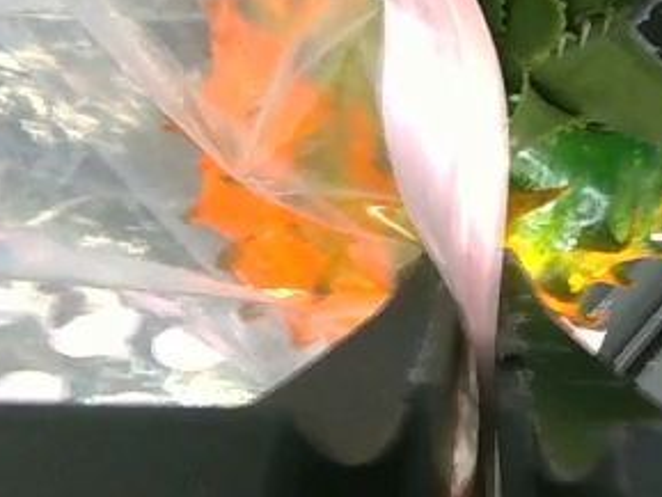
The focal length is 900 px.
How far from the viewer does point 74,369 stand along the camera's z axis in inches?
14.90

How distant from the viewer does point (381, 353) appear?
0.095 metres

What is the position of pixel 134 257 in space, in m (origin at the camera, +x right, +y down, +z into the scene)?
(-0.075, 0.003, 0.368)

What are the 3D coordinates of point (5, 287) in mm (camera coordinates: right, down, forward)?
(-121, 13, 364)

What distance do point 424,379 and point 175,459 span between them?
0.047 meters

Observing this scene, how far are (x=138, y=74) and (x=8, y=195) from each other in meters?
0.065

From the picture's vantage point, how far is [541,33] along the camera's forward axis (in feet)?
0.416

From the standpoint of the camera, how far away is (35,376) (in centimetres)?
37.7

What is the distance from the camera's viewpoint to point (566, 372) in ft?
0.293

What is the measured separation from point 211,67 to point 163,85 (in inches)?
0.76

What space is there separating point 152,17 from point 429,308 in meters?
0.263

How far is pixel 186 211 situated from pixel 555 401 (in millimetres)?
301

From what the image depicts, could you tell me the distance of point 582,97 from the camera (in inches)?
5.31

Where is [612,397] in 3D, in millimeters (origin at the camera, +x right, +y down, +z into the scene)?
(26, 14, 82)

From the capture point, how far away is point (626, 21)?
4.65 inches

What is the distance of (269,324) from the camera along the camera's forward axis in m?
0.384

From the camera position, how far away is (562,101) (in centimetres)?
13.9
